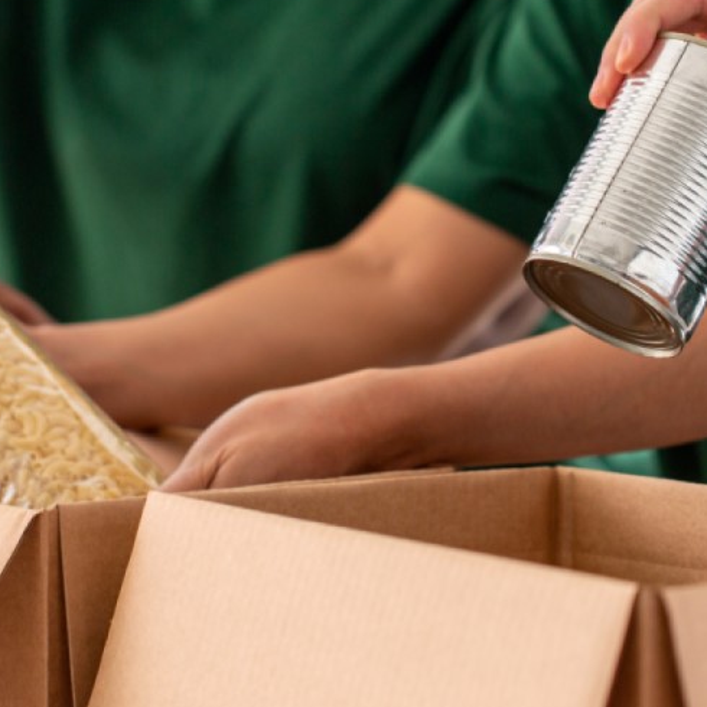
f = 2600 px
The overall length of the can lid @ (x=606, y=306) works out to 0.07 meters.
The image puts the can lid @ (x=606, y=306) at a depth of 1.07 meters.
